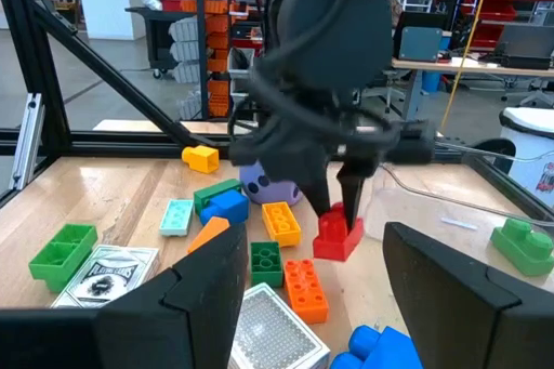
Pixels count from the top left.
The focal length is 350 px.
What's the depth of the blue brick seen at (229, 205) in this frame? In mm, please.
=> Depth: 429 mm.
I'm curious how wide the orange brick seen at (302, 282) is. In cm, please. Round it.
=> About 3 cm.
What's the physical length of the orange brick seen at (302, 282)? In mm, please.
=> My estimate is 63 mm.
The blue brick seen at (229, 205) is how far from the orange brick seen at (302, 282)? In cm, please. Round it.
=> Close to 14 cm.
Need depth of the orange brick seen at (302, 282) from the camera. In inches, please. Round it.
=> Its depth is about 13 in.
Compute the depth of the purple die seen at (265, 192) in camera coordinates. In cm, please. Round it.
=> Somewhere near 47 cm.
